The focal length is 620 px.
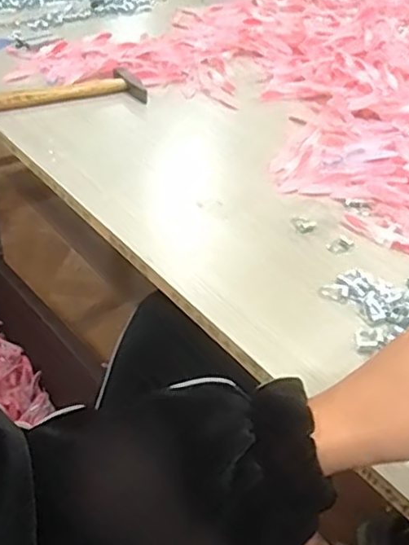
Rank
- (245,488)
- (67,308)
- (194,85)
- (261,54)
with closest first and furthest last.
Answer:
(245,488) < (194,85) < (261,54) < (67,308)

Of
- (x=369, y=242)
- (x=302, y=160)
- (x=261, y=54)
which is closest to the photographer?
(x=369, y=242)

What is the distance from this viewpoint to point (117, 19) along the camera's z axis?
1081mm

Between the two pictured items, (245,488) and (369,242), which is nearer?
(245,488)

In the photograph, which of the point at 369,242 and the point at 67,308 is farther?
the point at 67,308

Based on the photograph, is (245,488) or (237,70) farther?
(237,70)

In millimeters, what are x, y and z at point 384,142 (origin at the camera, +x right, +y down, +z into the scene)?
(200, -146, 720)

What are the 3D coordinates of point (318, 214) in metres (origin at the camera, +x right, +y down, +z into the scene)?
(0.113, -0.058, 0.636)

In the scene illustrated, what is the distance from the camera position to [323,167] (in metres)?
0.698

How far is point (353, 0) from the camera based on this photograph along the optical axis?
1188mm

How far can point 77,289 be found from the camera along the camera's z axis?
5.123ft

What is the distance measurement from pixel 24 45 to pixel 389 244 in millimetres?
619

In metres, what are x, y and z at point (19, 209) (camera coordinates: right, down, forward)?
(-0.555, -0.189, 1.821)

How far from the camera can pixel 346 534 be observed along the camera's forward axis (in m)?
1.116

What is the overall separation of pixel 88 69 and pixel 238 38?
26.0 centimetres

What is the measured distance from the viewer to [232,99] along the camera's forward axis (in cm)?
84.5

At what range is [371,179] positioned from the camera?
672mm

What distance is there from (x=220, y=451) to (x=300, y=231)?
0.324m

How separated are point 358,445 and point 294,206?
1.136 ft

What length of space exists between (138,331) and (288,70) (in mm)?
448

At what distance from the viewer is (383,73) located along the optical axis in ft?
2.765

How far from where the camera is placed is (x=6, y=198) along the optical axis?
6.041 feet

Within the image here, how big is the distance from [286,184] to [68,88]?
327mm
